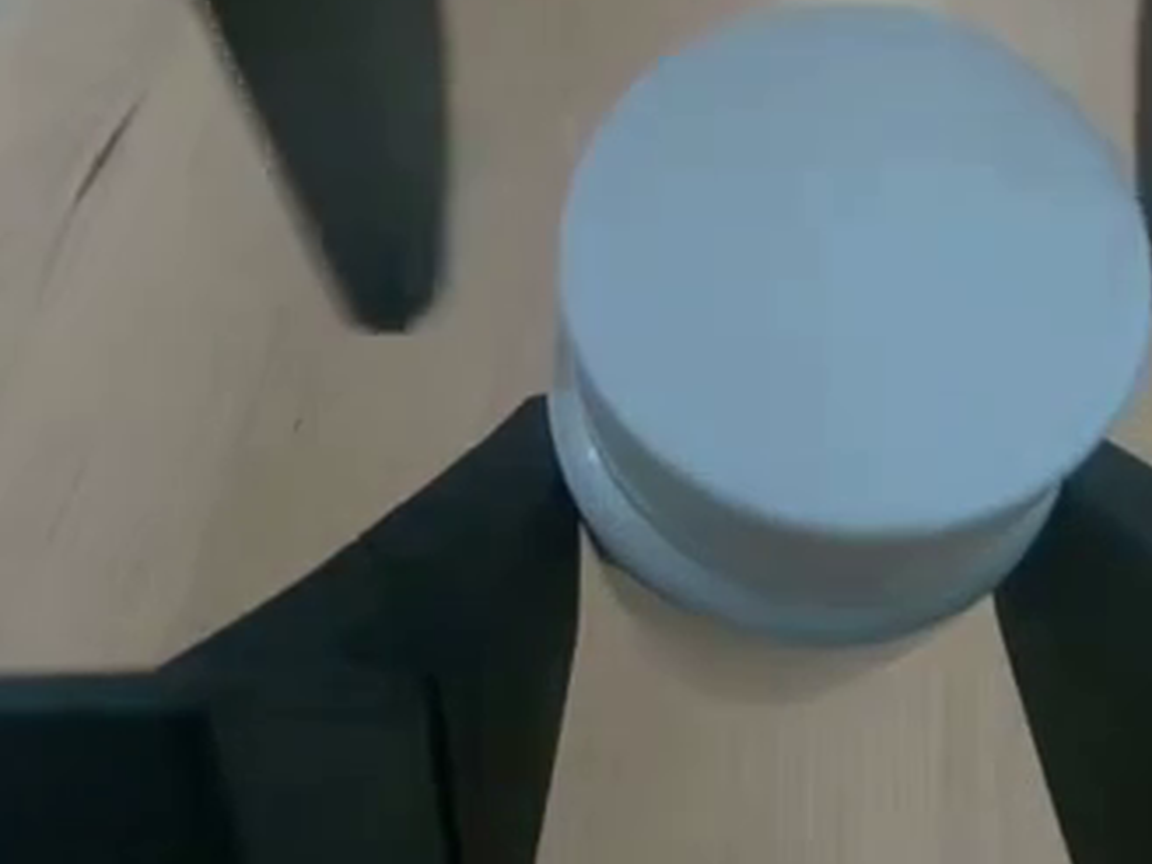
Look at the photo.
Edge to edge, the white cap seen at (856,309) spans 36mm.
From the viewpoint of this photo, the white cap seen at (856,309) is 72mm away.
